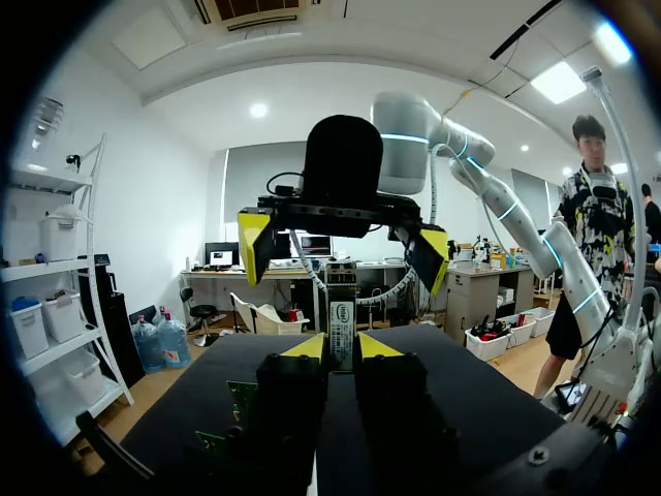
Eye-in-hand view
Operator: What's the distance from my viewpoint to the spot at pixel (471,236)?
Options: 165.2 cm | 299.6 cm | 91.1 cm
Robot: 299.6 cm
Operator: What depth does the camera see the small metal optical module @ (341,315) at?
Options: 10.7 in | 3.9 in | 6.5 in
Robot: 3.9 in
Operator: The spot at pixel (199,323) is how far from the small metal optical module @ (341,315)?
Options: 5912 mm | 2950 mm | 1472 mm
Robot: 2950 mm
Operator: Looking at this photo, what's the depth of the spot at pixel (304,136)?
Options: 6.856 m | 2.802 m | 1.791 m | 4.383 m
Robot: 2.802 m
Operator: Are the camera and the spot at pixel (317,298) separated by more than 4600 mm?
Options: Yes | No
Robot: No
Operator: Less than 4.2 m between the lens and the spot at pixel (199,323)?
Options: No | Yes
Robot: Yes
